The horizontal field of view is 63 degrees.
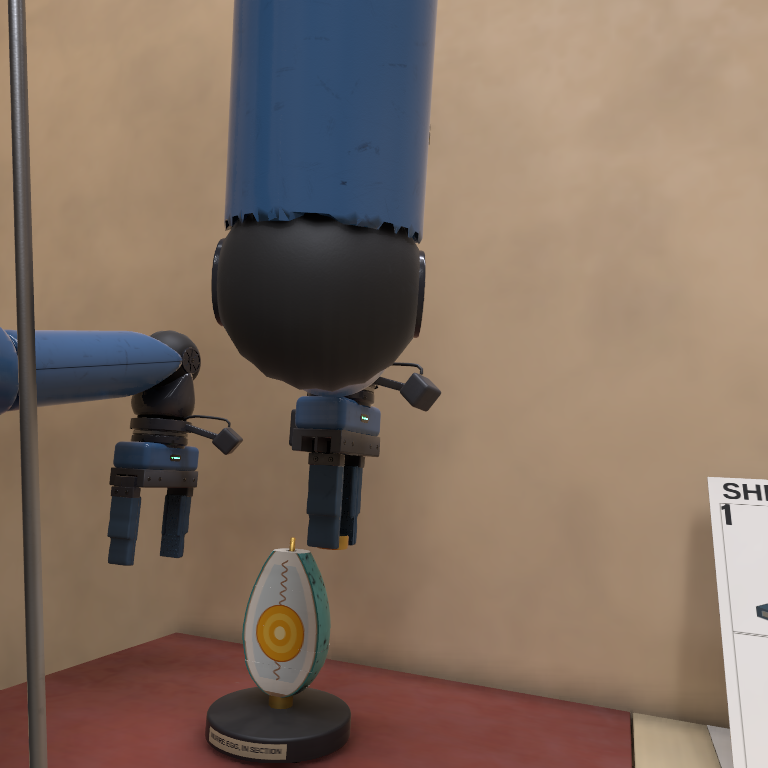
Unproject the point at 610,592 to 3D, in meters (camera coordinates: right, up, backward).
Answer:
(0.265, -0.244, -0.731)

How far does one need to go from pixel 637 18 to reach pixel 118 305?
0.895 metres

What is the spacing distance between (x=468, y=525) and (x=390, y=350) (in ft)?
1.869

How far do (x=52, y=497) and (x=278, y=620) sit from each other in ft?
2.126

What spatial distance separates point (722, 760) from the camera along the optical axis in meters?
0.582

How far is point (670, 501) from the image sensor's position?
2.372ft

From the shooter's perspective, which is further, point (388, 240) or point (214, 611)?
point (214, 611)

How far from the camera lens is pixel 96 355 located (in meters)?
0.622

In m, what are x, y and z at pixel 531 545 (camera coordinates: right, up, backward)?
(0.182, -0.199, -0.770)

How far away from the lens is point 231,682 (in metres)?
0.726

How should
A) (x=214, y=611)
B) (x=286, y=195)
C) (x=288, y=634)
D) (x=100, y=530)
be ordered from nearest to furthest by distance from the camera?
1. (x=286, y=195)
2. (x=288, y=634)
3. (x=214, y=611)
4. (x=100, y=530)

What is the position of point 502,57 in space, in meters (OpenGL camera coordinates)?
(0.168, 0.462, -0.883)

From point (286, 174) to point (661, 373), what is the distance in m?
0.624

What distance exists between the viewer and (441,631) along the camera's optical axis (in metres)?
0.793

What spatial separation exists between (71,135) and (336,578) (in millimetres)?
954

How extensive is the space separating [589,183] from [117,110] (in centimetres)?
85.6

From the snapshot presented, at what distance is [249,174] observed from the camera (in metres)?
0.258

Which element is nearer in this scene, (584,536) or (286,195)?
(286,195)

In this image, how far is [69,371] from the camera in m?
0.592

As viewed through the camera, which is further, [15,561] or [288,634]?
[15,561]

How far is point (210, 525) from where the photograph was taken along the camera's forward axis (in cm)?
93.7

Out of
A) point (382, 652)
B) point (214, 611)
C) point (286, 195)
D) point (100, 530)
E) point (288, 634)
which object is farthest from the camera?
point (100, 530)

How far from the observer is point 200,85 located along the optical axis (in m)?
1.077
